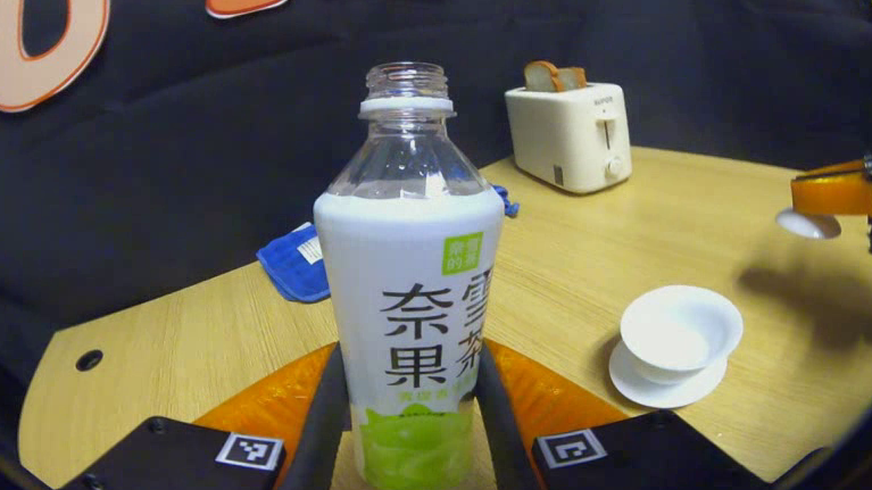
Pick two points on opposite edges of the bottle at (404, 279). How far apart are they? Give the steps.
True size ≈ 4.7 cm
Endpoints: (331, 292), (492, 264)
Size in pixels = √((492 - 331)² + (292 - 264)²) = 163 px
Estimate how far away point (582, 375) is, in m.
0.186
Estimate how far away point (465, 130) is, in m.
0.598
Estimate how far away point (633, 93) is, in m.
0.626
